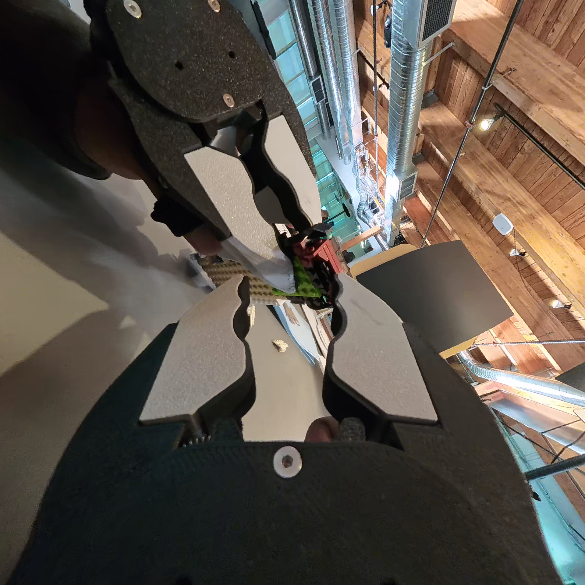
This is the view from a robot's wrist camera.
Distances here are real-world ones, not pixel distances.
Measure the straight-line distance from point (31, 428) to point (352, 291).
About 14.0 cm
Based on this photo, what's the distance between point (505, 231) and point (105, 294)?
About 411.7 cm
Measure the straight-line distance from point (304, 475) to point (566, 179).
About 396.6 cm
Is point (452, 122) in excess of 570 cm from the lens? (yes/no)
No
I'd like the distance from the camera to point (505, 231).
About 307.8 cm
